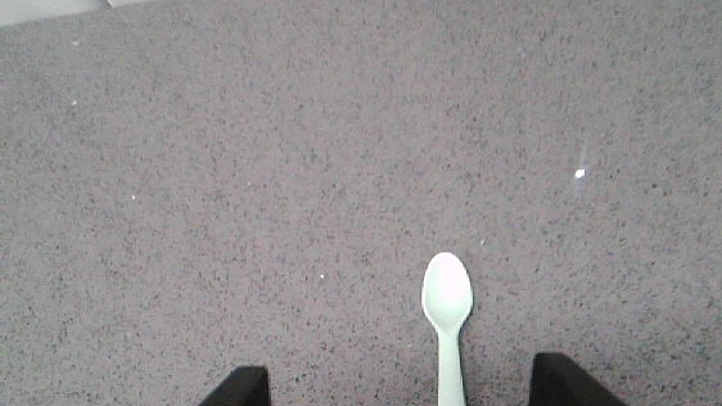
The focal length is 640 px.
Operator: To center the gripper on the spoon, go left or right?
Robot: right
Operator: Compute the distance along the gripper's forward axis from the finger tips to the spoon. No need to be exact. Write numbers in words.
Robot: twenty-seven centimetres
